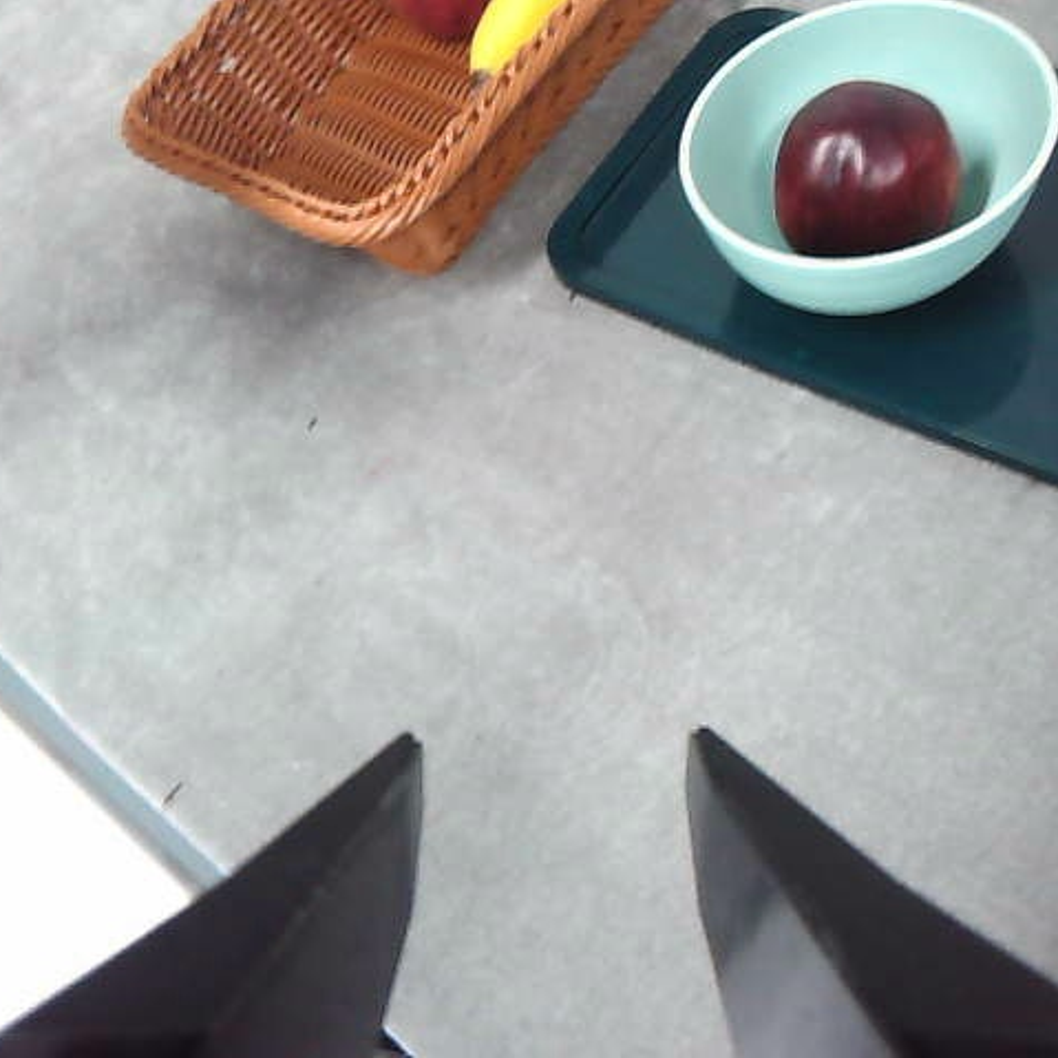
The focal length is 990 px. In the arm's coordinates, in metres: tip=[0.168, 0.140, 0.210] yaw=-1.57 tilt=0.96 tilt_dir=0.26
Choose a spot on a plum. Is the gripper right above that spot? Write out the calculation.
Plum: pixel (864, 168)
Where the gripper would land: (778, 971)
Offset right in the image ≈ 0.061 m
Offset up in the image ≈ 0.229 m
Image right, in the arm's axes = (cos(yaw), sin(yaw)) = (cos(-1.57), sin(-1.57)) = (0.001, -1.000)
Image up, in the arm's axes = (-sin(yaw), cos(yaw)) = (1.000, 0.001)
Move = offset right · image right + offset up · image up = 0.061 · (0.001, -1.000) + 0.229 · (1.000, 0.001) = (0.229, -0.061) m
New position = tip + move = (0.168, 0.140) + (0.229, -0.061) = (0.397, 0.079) m
Distance to move = √(0.229² + (-0.061)²) = 0.237 m
Lined up (within 0.02 m)? 0.237 ≥ 0.02, so no
